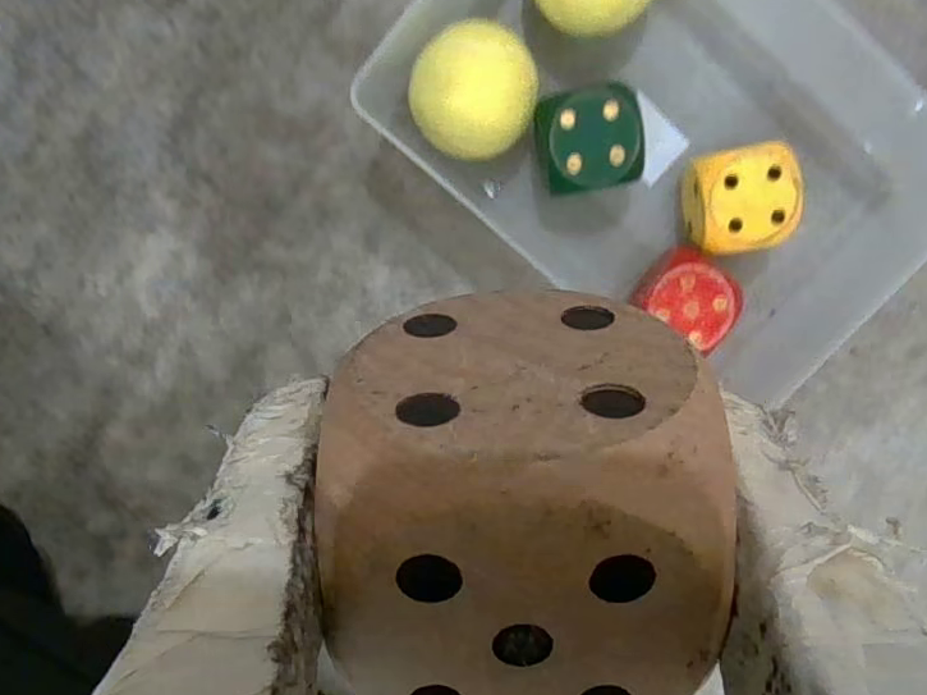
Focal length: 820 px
Query: How much is the width of the dark green die at pixel (x=587, y=119), in centimetres? A rough figure will do.
Result: 5 cm
Query: how far away is the dark green die at pixel (x=587, y=119) from the camera in this shot
Measure in centimetres. A rough figure will do.
Result: 40 cm
Query: how far away is the dark green die at pixel (x=587, y=119) from the yellow die at pixel (x=740, y=183)
Measure in centimetres. A rough figure will do.
Result: 8 cm
